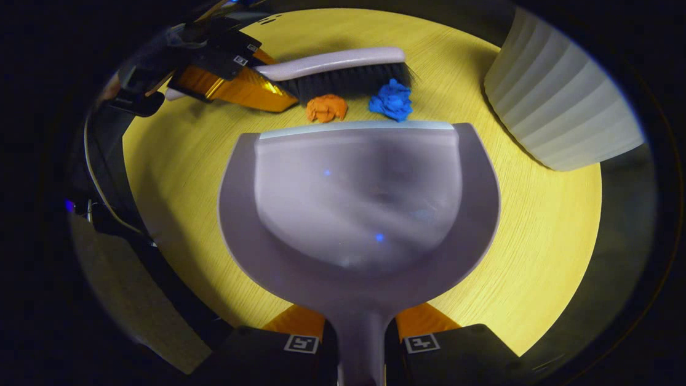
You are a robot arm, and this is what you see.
Input: Can you tell how far the point at (435,276) is from the camera?
1: 11.4 cm
2: 30.7 cm
3: 7.0 cm
4: 18.7 cm
Output: 1
Input: What's the camera's distance to the point at (352,349)?
1: 11.3 cm
2: 6.8 cm
3: 18.9 cm
Output: 2
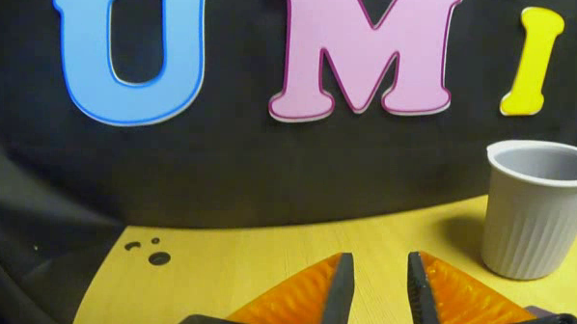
Input: Can you tell how far the point at (164,7) is from the camera?
1: 19.0 cm
2: 9.8 cm
3: 36.7 cm
4: 5.1 cm
Output: 3
Input: What's the camera's distance to the point at (176,67)?
1: 61.4 cm
2: 41.9 cm
Output: 2
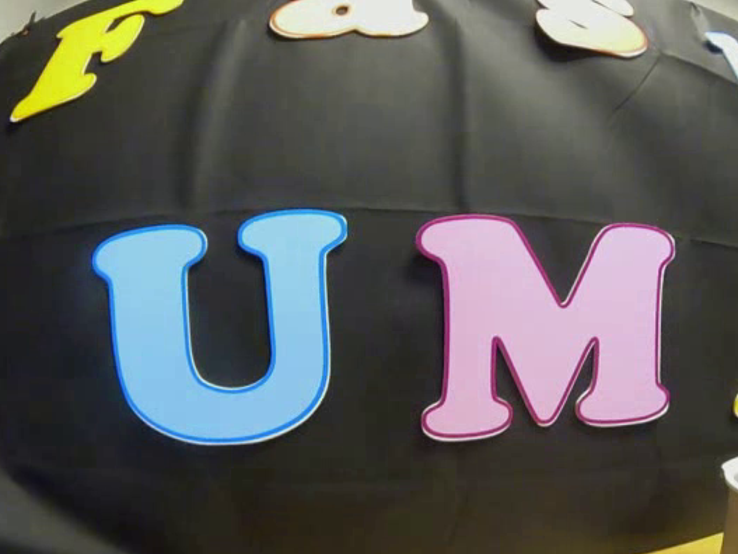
Input: Can you tell how far the point at (451,219) is from the camera?
1: 37.1 cm
2: 25.9 cm
3: 53.0 cm
Output: 3
Input: What's the camera's distance to the point at (331,386)?
1: 51.1 cm
2: 74.0 cm
Output: 1
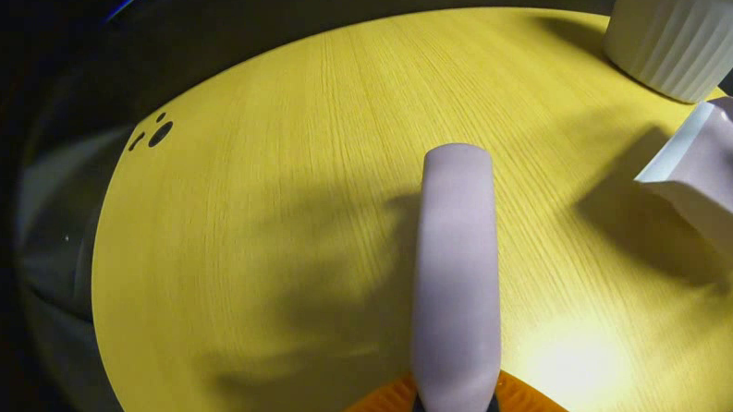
Input: Can you tell how far the point at (633,245) is from the camera?
1: 4.9 cm
2: 10.0 cm
3: 7.0 cm
4: 14.3 cm
Output: 4
Input: What's the camera's distance to the point at (390,215)?
1: 10.7 cm
2: 3.0 cm
3: 5.7 cm
4: 20.2 cm
Output: 4
